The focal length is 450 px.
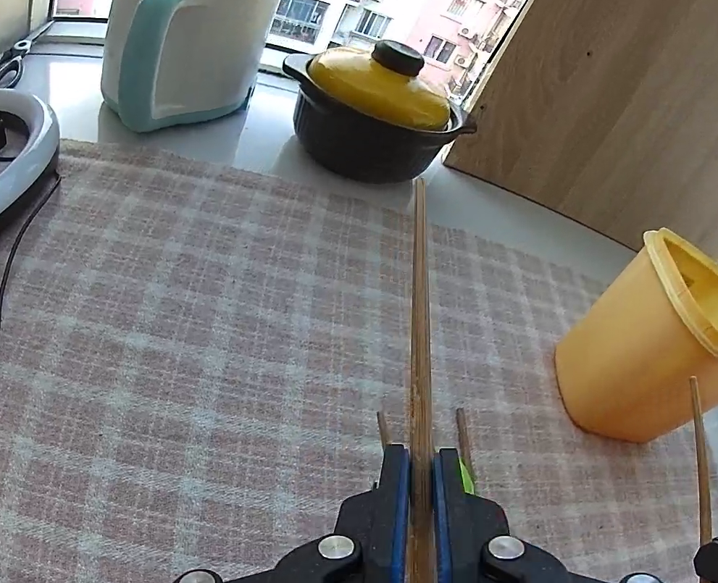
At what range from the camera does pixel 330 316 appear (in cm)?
29.8

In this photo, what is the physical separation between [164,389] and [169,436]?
2.7 cm

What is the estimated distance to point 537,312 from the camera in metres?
0.382

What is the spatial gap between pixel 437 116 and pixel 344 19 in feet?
0.829

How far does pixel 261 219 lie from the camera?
338mm

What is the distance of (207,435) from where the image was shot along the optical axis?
0.216m

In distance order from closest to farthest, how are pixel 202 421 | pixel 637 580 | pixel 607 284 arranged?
pixel 637 580 < pixel 202 421 < pixel 607 284

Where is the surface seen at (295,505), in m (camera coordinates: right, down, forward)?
(-0.035, 0.107, 0.208)

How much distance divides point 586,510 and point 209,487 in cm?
25.0

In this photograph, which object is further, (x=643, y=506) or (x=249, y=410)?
(x=643, y=506)

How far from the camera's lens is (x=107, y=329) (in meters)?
0.234

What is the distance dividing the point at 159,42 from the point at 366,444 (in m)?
0.327

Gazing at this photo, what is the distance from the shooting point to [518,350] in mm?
339

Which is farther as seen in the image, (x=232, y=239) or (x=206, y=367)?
(x=232, y=239)

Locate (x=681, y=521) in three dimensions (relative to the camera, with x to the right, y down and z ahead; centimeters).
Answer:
(27.6, 19.4, 27.2)

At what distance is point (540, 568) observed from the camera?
2.33 inches

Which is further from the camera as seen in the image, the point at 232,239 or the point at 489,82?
the point at 489,82

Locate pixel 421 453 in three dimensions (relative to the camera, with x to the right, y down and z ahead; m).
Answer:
(0.017, 0.045, 0.118)

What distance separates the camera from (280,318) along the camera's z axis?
28.3 cm

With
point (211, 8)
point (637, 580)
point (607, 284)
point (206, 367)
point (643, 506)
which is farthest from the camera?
point (607, 284)

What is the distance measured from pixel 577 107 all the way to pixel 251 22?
37.1 centimetres

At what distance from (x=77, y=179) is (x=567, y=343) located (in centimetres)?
42.1

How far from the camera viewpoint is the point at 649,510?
27.2 cm
